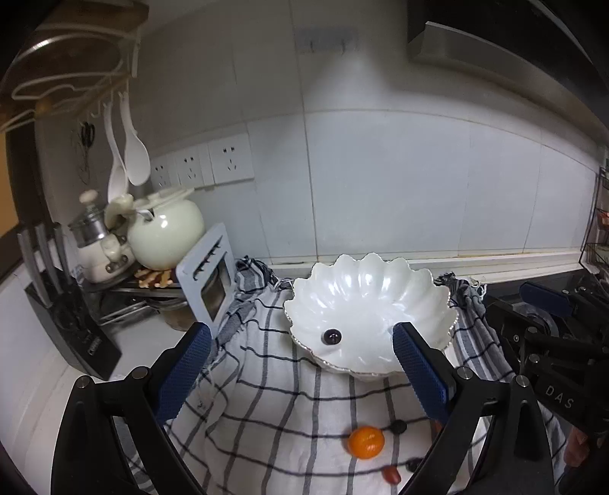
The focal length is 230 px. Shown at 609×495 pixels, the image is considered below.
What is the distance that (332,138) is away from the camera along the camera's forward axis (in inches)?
15.01

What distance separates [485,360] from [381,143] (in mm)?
419

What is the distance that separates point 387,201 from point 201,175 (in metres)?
0.382

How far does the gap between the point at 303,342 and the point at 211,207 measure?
0.340m

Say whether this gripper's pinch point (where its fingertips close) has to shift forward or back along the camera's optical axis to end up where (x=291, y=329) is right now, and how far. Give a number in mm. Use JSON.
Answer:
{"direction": "forward", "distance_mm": 191}

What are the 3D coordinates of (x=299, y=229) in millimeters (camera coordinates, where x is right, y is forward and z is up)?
(-5, 483, 60)

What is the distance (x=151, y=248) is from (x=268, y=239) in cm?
24.8

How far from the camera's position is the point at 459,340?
313mm

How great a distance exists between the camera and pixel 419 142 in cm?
36.2

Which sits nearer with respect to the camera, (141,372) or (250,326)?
(141,372)

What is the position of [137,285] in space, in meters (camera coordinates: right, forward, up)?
(-0.300, 0.351, -0.050)

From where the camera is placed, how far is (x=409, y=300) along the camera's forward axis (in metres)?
0.419

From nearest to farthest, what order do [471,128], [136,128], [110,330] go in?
[471,128] < [136,128] < [110,330]

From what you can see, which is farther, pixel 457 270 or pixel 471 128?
pixel 457 270

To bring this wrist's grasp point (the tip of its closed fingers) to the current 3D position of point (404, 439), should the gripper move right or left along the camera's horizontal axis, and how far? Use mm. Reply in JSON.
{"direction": "right", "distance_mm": 131}

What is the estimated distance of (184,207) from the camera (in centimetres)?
36.8

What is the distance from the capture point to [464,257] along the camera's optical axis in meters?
0.470

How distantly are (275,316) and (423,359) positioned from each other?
1.285 ft

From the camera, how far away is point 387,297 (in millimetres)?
444

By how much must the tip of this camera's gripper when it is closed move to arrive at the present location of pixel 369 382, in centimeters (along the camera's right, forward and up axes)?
(9.9, 16.9, -14.8)

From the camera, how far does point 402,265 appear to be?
44.6cm

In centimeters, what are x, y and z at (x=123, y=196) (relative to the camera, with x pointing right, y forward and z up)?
(-27.7, 27.7, 9.7)

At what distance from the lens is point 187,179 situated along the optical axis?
1.428 feet

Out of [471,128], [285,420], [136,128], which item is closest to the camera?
[285,420]

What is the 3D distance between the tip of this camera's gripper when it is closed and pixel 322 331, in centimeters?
27.2

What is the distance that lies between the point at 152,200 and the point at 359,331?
42.3 centimetres

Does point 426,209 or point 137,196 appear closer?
point 426,209
